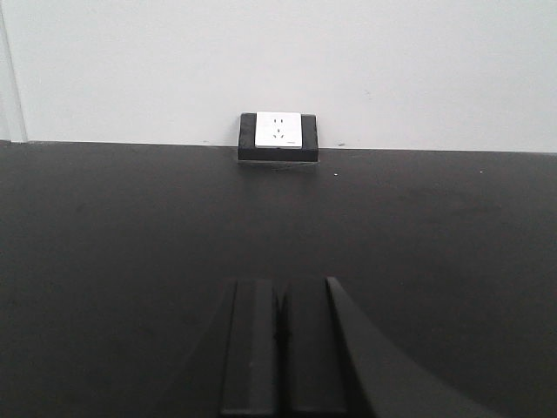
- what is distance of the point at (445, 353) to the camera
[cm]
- 35.4cm
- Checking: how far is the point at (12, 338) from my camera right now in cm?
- 35.5cm
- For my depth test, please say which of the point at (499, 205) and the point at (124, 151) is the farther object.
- the point at (124, 151)
